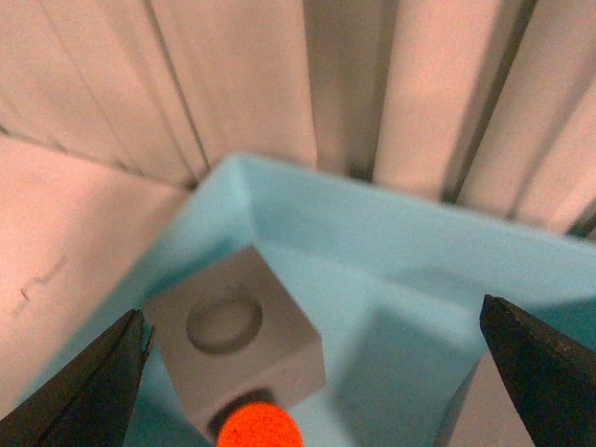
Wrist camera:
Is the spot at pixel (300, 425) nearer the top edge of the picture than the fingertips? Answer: no
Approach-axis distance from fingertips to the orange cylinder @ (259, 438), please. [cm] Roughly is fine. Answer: 6
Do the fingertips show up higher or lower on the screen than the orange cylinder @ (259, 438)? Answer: higher
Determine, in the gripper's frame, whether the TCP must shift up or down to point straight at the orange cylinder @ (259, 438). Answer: down
